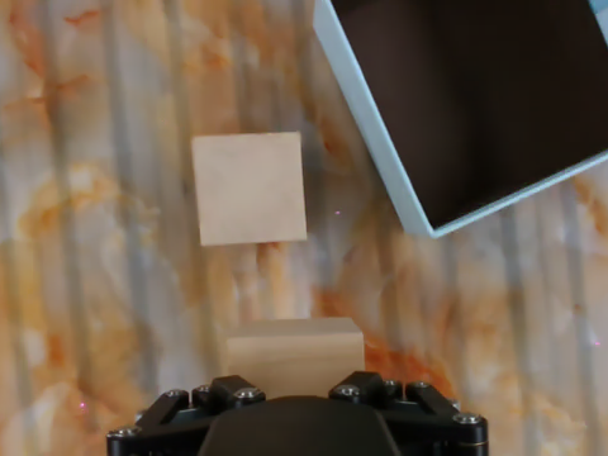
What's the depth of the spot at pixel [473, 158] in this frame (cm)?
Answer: 30.6 cm
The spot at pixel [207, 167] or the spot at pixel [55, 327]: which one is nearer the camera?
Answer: The spot at pixel [207, 167]
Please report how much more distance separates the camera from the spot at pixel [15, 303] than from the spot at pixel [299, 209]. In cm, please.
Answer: 5.7 cm
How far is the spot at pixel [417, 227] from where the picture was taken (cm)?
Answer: 32.6 cm
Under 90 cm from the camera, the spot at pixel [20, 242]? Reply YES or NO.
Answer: YES
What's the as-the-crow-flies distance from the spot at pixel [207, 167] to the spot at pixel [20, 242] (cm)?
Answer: 14.6 cm
